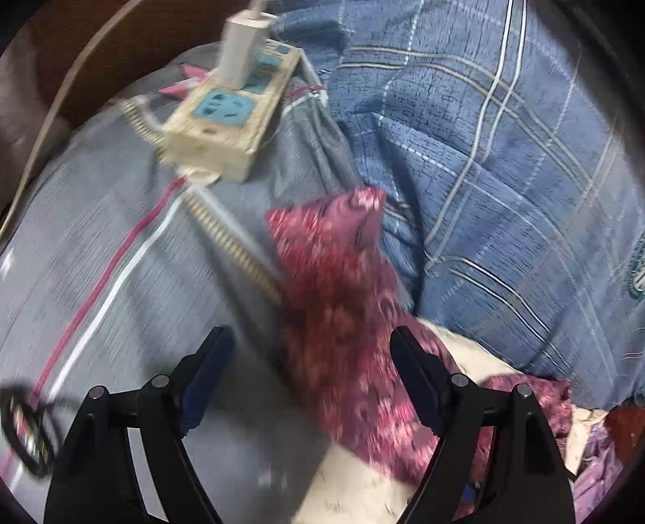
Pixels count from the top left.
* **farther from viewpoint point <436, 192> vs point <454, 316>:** Point <454, 316>.
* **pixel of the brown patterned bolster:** Brown patterned bolster not found.
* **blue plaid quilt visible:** True.
